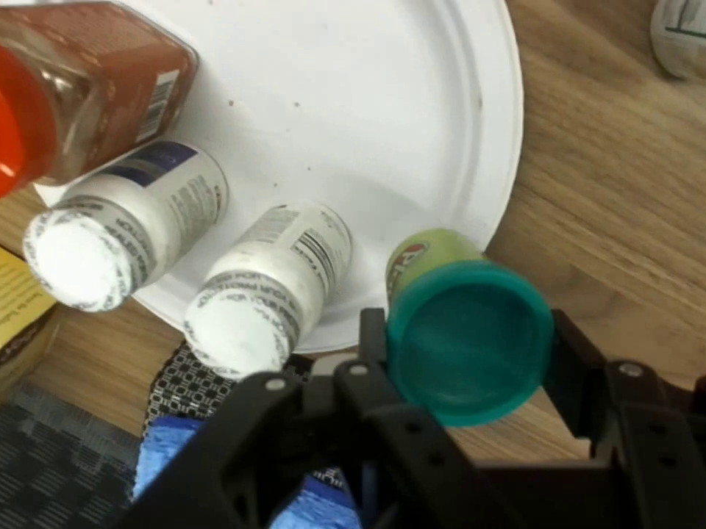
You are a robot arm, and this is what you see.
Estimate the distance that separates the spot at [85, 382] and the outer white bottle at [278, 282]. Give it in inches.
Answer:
The distance of the spot at [85, 382] from the outer white bottle at [278, 282] is about 8.4 in.
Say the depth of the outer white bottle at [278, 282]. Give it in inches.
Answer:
From the lens, the outer white bottle at [278, 282] is about 7.7 in away.
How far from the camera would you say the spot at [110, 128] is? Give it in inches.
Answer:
In camera coordinates, the spot at [110, 128] has a depth of 7.3 in.
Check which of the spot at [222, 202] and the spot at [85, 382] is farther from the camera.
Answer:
Between the spot at [85, 382] and the spot at [222, 202], the one that lies farther from the camera is the spot at [85, 382].
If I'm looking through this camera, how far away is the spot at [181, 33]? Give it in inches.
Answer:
The spot at [181, 33] appears at a camera distance of 9.0 in.
